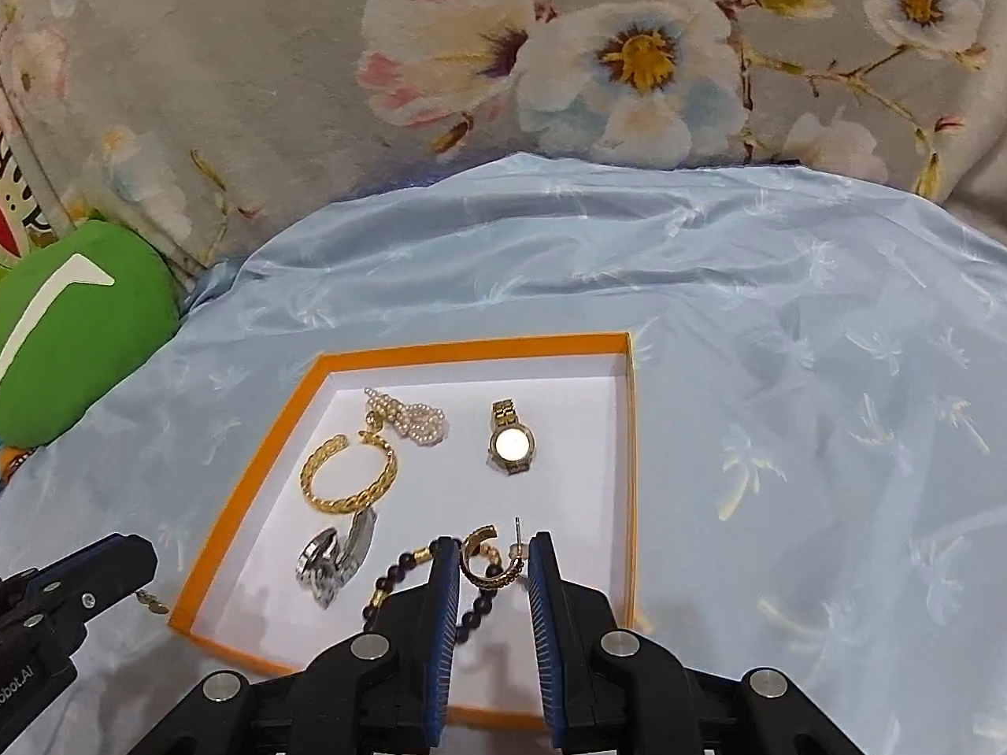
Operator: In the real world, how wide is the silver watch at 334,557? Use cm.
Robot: approximately 2.6 cm
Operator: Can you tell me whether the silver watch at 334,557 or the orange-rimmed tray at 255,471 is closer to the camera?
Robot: the silver watch
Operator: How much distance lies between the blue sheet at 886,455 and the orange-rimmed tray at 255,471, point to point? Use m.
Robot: approximately 0.346 m
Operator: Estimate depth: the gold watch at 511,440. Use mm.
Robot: approximately 250 mm
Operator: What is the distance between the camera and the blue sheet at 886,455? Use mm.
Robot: approximately 192 mm
